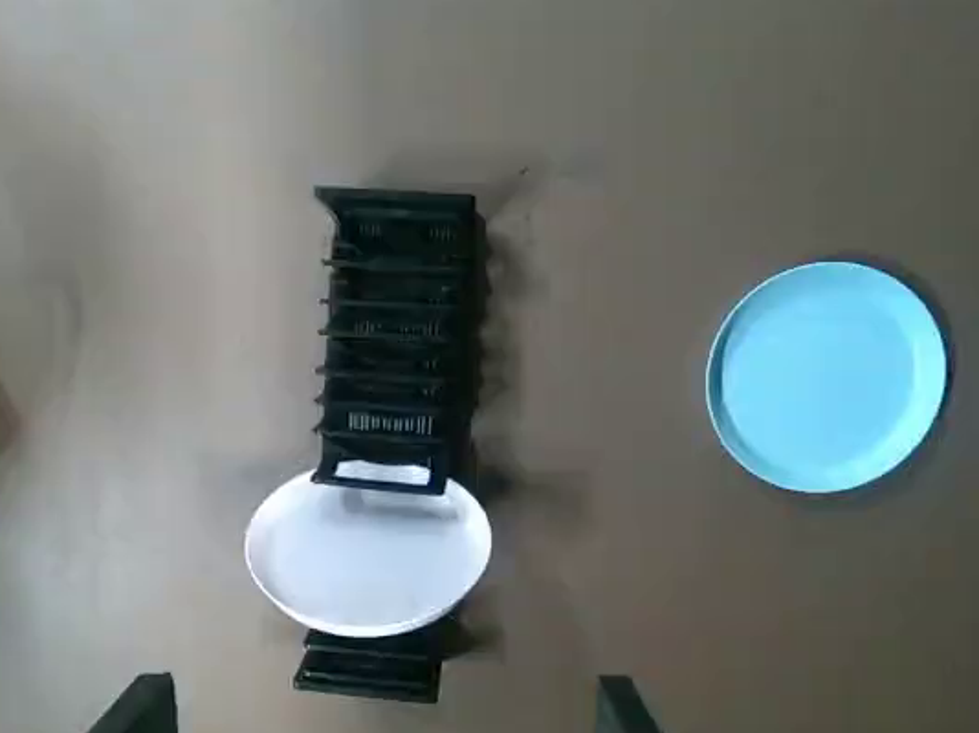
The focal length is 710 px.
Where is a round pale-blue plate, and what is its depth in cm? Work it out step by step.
Pixel: (827, 361)
Opposite edges: (706, 377), (946, 377)
Size in pixels = 946 - 706 = 240 px
Actual size ≈ 18.5 cm
Depth = focal length * actual size / size in pixels = 710 * 18.5 / 240 = 54.7 cm
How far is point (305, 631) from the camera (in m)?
0.658
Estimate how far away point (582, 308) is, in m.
0.595
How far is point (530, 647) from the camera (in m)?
0.641
